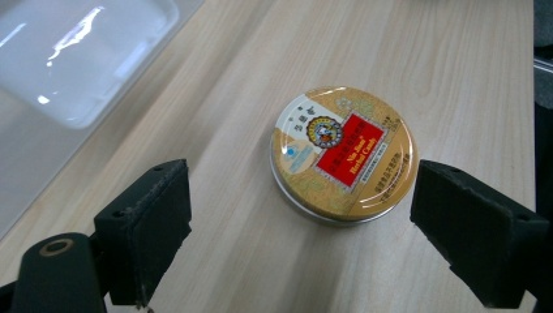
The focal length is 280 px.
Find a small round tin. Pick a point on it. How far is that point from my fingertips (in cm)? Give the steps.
Where the fingertips would meet: at (300, 175), depth: about 11.4 cm
Small round tin: at (344, 157), depth: about 13.2 cm
Ahead = object depth - fingertip depth = 13.2 - 11.4 = 1.8 cm
Right of the fingertips: about 2.2 cm
Down from the fingertips: about -0.7 cm
Distance = sqrt(ahead^2 + right^2 + down^2) = sqrt(1.8^2 + 2.2^2 + (-0.7)^2) = 2.9 cm
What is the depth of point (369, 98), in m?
0.148
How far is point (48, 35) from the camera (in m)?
0.094
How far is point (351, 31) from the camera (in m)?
0.204
